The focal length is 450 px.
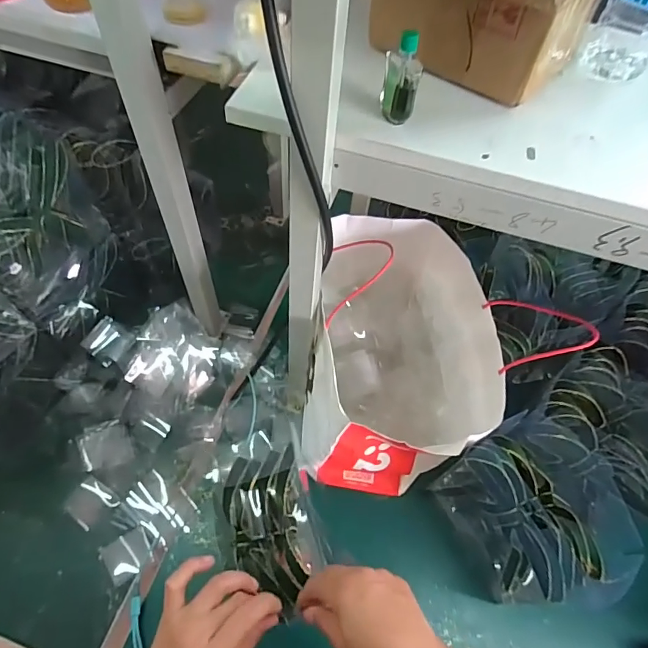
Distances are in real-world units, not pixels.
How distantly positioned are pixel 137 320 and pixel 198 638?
1.887ft

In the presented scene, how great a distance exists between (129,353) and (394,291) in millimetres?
456

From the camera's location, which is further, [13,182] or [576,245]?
[13,182]

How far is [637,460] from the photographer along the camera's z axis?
22.83 inches

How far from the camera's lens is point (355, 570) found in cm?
39.9

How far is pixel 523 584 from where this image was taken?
1.971 feet

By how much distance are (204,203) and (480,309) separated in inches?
20.68

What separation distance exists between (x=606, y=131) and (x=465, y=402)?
478 mm

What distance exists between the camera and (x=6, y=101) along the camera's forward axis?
62.9cm

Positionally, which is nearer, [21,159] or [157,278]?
[21,159]

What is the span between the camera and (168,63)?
425 mm

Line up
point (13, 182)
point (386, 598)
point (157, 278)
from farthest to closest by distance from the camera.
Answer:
1. point (157, 278)
2. point (13, 182)
3. point (386, 598)

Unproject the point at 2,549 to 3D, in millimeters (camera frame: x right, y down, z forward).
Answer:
(-450, 316, 615)

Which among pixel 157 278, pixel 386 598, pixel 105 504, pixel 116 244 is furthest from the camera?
pixel 157 278

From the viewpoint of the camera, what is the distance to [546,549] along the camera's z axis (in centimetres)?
51.2

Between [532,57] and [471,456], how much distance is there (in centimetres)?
41.5

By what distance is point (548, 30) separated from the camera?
0.353m

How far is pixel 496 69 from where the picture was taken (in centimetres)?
39.4

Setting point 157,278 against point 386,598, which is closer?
point 386,598

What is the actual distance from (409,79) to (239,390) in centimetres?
52.6

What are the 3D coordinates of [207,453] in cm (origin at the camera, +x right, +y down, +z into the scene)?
(-18.1, 20.2, 69.4)

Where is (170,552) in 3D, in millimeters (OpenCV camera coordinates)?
(-215, 319, 617)

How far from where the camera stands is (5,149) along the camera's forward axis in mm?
572
